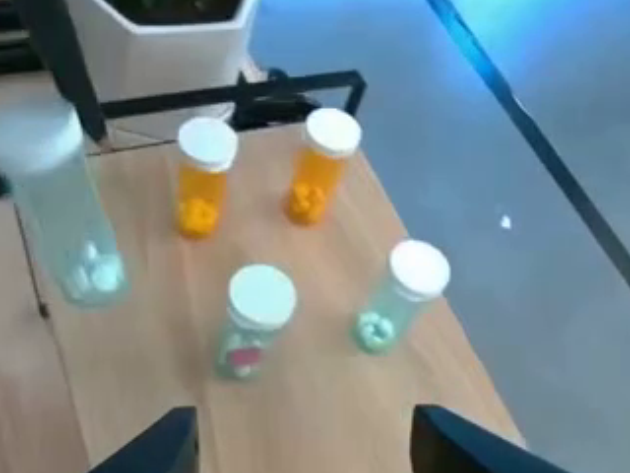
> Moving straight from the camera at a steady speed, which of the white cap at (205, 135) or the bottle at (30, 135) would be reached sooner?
the bottle
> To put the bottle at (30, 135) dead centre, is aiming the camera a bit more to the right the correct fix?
no
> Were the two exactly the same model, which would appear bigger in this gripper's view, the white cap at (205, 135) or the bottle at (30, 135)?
the bottle
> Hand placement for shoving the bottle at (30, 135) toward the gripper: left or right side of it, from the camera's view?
left
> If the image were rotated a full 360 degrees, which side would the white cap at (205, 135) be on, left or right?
left
